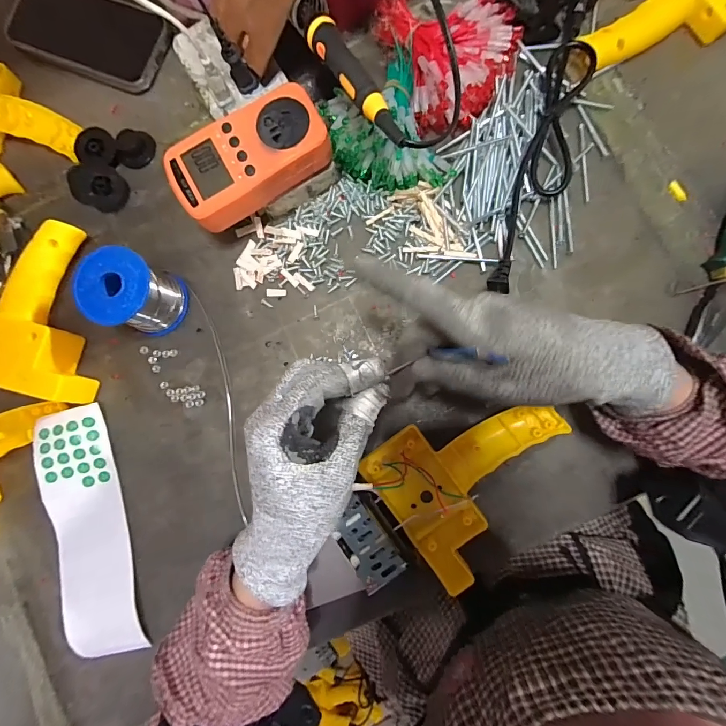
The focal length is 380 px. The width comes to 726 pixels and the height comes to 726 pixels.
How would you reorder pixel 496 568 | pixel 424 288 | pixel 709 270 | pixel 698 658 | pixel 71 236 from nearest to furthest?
pixel 424 288 < pixel 698 658 < pixel 709 270 < pixel 71 236 < pixel 496 568

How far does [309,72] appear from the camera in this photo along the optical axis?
360mm

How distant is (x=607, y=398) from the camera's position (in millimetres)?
225

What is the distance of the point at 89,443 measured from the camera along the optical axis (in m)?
0.34

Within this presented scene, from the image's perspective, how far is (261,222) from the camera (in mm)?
354

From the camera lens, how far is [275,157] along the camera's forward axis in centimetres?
29.6

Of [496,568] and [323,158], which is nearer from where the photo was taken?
[323,158]

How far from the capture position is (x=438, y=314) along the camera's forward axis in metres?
0.21

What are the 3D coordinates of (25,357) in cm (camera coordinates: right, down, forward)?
(-28.3, -0.4, 31.7)

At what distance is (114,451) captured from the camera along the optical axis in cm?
34.8

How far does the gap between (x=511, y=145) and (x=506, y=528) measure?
336 millimetres

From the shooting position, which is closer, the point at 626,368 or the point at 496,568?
the point at 626,368

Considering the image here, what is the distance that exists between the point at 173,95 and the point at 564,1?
1.238ft

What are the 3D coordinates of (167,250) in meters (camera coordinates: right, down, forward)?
(-0.189, -0.108, 0.366)

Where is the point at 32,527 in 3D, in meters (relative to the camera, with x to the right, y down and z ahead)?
(-0.301, 0.150, 0.346)

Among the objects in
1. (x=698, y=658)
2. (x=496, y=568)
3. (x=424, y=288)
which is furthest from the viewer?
(x=496, y=568)

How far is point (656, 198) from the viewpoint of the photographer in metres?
0.34

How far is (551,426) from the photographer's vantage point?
29.7 centimetres

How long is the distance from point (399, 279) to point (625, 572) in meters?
0.44

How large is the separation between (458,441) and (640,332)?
14.6 cm

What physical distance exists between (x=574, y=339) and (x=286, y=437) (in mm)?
173

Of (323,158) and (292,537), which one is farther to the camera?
(323,158)

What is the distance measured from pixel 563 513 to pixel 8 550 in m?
0.49
